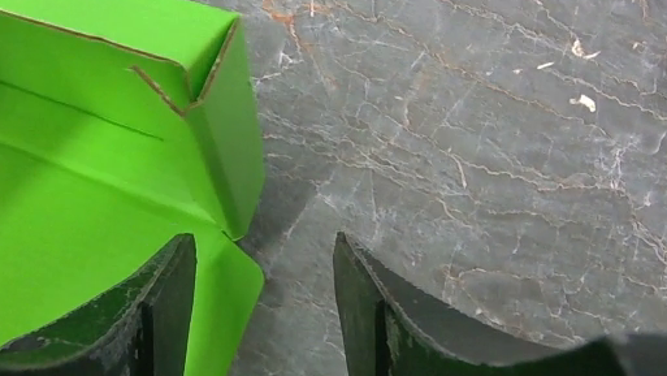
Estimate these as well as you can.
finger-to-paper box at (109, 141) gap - 8.2 cm
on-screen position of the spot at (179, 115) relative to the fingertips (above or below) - above
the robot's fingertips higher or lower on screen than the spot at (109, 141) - lower
